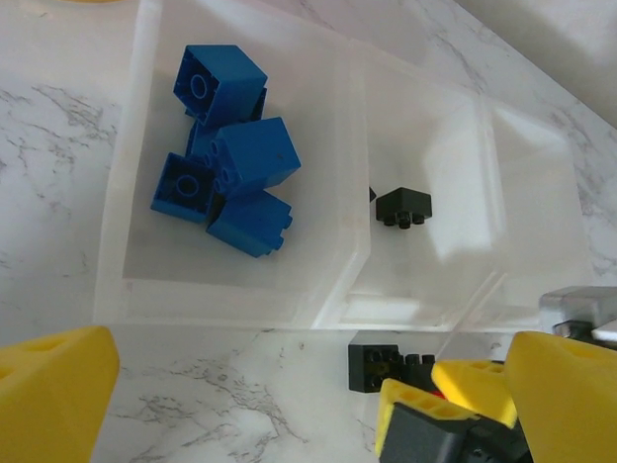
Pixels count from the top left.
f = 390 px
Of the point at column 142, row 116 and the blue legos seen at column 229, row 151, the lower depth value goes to the point at column 142, row 116.
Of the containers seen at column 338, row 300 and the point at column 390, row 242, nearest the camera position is the containers seen at column 338, row 300.
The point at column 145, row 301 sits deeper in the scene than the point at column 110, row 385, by 9.6cm.
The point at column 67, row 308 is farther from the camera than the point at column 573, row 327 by 5.5cm.
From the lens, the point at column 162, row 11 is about 19.2cm away.
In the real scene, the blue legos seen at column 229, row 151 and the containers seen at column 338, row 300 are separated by 10.6cm, point to point.
